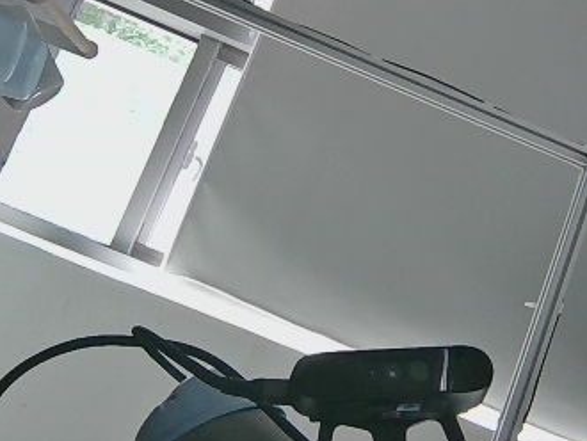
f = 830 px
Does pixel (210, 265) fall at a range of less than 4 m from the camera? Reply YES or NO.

YES.

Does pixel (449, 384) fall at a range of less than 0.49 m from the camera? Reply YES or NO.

YES.

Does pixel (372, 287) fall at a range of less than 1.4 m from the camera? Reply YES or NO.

NO.

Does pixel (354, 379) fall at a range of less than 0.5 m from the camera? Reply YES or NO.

YES.

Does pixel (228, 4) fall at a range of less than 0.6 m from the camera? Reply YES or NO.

NO.

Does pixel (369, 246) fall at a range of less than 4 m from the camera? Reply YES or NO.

YES.

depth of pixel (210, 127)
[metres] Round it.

Approx. 2.8 m.

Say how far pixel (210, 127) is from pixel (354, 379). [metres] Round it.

Approx. 2.4 m.

